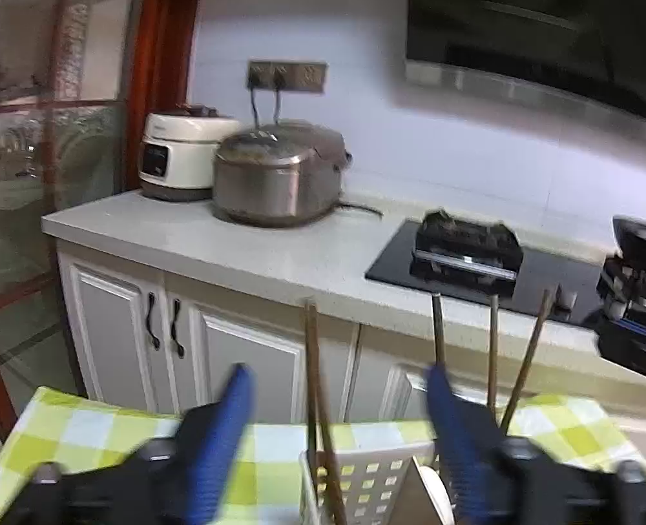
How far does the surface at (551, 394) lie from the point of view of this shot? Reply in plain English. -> The camera sees the surface at (551, 394) at a depth of 20.6in.
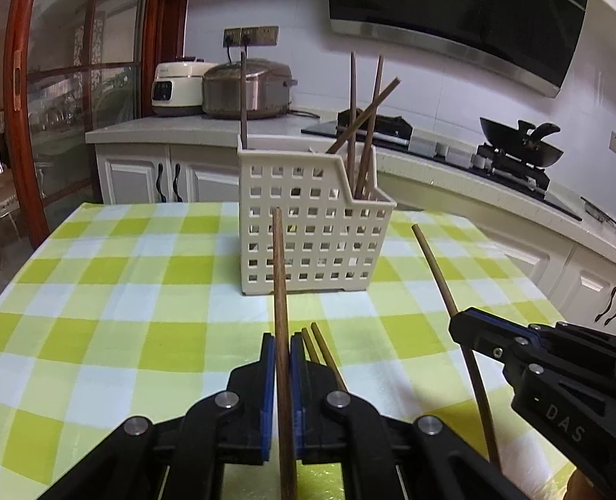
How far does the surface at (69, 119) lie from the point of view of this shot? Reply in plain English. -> The camera sees the surface at (69, 119) at a depth of 30.9in.
